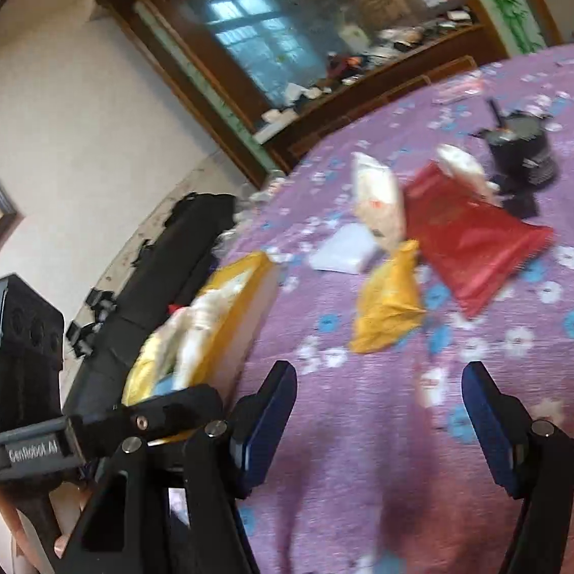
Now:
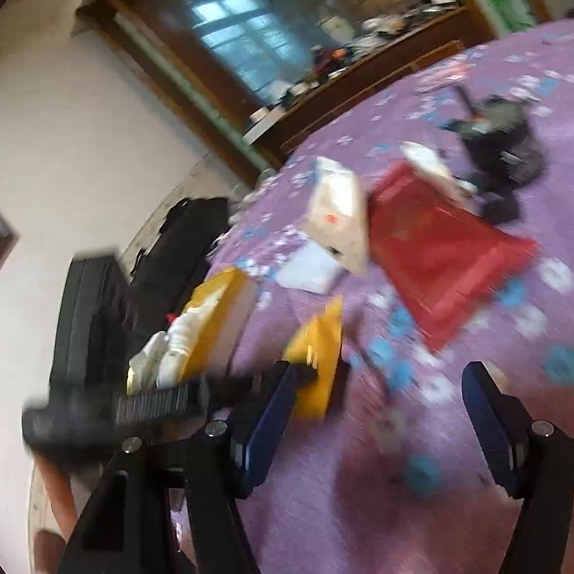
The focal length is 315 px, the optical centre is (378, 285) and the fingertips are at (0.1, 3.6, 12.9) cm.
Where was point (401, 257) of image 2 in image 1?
[438, 240]
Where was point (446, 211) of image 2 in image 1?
[476, 204]
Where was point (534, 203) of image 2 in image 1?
[548, 202]
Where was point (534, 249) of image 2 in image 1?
[551, 237]
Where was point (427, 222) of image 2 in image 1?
[461, 212]
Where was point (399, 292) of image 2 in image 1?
[436, 270]
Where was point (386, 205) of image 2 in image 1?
[421, 197]
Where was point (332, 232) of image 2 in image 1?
[378, 216]
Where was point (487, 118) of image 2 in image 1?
[511, 129]
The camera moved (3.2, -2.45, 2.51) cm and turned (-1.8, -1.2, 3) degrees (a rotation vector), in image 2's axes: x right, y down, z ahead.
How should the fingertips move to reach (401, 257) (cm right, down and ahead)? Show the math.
Same point in image 1: (438, 240)
Lens distortion: small
Without the rotation = (438, 240) rotated by (1.8, 1.2, -3) degrees = (442, 226)
Disparity in x = 442 - 401 = 41 px
Pixels from centre = 442 - 378 = 64 px
Depth = (focal length × move right - pixels from centre × move ahead) / disparity = (315 × 3.2 - 64 × 2.51) / 41 = (1008 - 160.64) / 41 = 847.36 / 41 = 20.7 cm
Right of the camera = (x - centre x) × depth / focal length = (401 - 378) × 20.7 / 315 = 1.5 cm
Down from the camera = (y - centre y) × depth / focal length = (257 - 285) × 20.7 / 315 = -1.8 cm
Offset = (right, down, depth) - fingertips = (1.5, -1.8, 20.7) - (0.1, 3.6, 12.9) = (1.4, -5.4, 7.8) cm
Between the fingers? no
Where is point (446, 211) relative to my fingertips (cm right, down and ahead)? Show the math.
Same point in image 1: (476, 204)
Lens distortion: too large to triangulate
Depth ≈ 20.1 cm
Right of the camera ≈ 4.5 cm
Down from the camera ≈ -4.9 cm
Offset = (right, down, depth) - fingertips = (4.5, -4.9, 20.1) - (0.1, 3.6, 12.9) = (4.4, -8.5, 7.2) cm
Between the fingers? no
